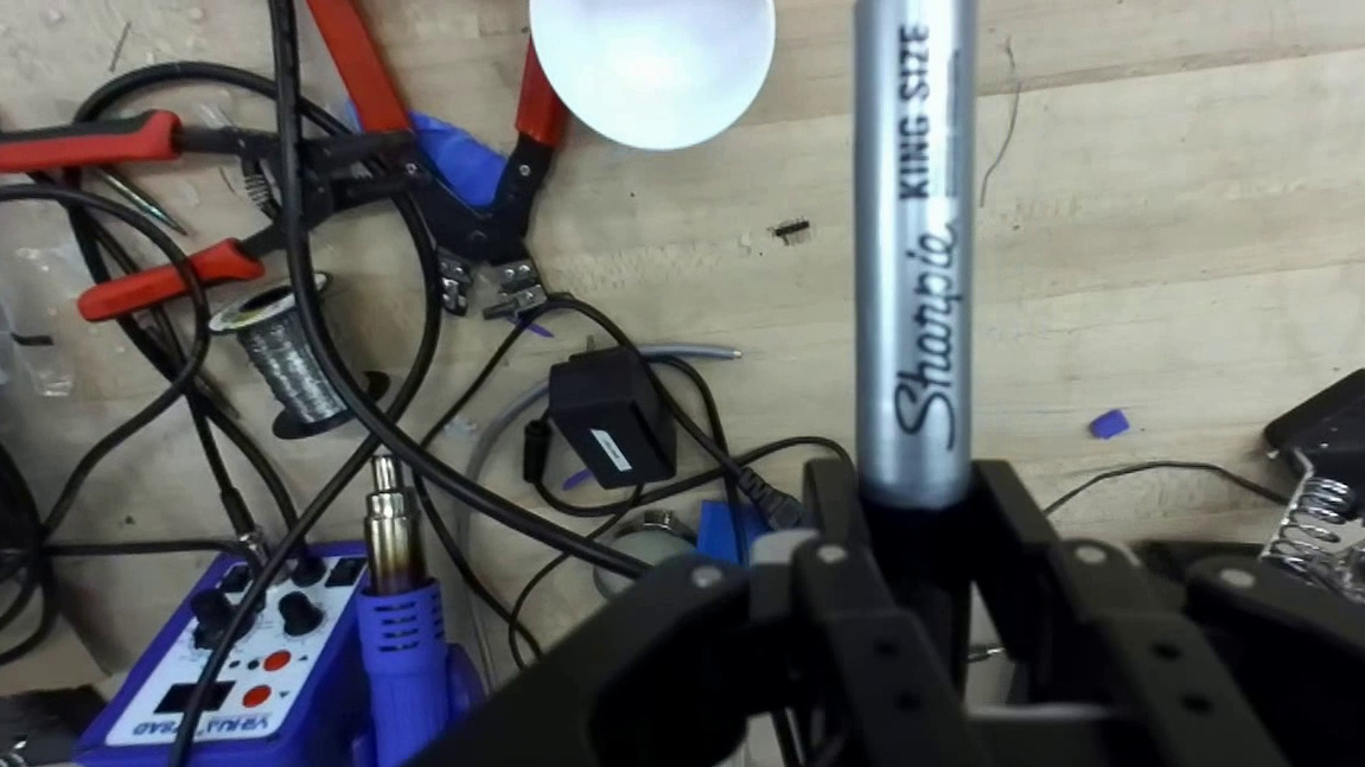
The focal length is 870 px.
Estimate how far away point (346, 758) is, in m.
0.42
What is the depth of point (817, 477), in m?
0.16
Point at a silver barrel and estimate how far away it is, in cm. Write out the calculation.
Location: (914, 260)
Endpoints: (855, 257), (971, 257)
Size in pixels = 971 - 855 = 116 px
Actual size ~ 1.9 cm
Distance = focal length * actual size / size in pixels = 870 * 1.9 / 116 = 14.2 cm
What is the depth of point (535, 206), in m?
0.38
